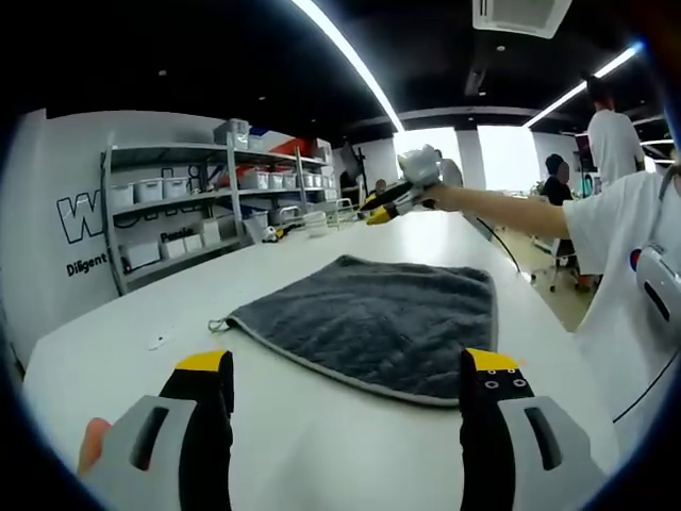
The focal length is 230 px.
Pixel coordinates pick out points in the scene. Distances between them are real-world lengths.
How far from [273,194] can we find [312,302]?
377.5 cm

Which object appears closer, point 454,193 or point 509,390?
point 509,390

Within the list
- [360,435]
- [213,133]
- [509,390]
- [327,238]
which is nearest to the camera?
[509,390]

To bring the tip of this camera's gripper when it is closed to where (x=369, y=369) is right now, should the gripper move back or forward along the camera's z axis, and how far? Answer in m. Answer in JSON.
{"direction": "forward", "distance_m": 0.073}

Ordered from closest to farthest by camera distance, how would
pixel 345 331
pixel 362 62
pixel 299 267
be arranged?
pixel 345 331, pixel 299 267, pixel 362 62

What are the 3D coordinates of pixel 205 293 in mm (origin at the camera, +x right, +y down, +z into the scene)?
(-357, 100, 497)

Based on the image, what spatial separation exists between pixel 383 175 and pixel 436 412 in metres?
6.633

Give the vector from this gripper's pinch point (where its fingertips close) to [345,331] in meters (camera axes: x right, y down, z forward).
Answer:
(0.004, 0.046, 0.147)

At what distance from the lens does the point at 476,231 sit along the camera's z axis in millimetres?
791

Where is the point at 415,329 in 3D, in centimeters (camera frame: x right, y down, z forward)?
(8.6, 9.1, 25.3)

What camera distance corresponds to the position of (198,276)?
694 millimetres

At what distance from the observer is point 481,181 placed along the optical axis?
16.841 ft

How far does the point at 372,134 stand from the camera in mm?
5951

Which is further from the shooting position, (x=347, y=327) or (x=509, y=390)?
(x=347, y=327)

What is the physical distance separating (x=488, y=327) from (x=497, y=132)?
6.677 meters

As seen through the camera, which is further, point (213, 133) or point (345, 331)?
point (213, 133)

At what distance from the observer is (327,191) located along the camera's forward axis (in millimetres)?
5053

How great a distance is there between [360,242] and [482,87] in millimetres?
4715

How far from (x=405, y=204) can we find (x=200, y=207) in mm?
2935

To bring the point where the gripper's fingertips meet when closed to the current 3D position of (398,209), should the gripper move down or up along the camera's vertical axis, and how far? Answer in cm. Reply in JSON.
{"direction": "up", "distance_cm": 14.2}

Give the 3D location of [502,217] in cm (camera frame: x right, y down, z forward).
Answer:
(32.7, -7.6, 37.7)

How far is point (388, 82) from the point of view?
325.9cm

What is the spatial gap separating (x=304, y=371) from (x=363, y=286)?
224mm

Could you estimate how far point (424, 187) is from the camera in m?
0.420

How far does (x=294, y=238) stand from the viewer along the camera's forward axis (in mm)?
1246

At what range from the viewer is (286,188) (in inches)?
132.07

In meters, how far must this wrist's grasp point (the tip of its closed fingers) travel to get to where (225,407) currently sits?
0.075
